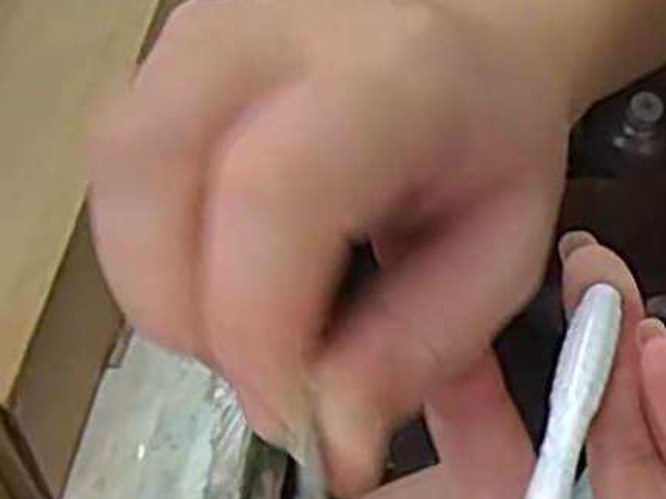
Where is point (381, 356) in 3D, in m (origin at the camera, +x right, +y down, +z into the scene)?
(0.007, 0.016, 0.165)

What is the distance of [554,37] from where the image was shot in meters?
0.230

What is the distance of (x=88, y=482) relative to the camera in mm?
322

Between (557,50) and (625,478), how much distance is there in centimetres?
8.8

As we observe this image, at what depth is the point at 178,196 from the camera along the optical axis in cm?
15.8

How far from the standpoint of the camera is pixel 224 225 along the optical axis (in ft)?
0.496

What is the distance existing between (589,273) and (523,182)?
3.5 cm

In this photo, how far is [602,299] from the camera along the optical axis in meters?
0.211

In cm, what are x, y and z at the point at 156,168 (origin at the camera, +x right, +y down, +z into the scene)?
(-2.5, -1.1, 15.8)

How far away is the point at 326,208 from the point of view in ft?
0.501

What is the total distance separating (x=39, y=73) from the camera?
418 millimetres

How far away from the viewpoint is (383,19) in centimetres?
17.3

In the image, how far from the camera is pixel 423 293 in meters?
0.173

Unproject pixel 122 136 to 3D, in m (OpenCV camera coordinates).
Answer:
(-0.029, -0.016, 0.158)
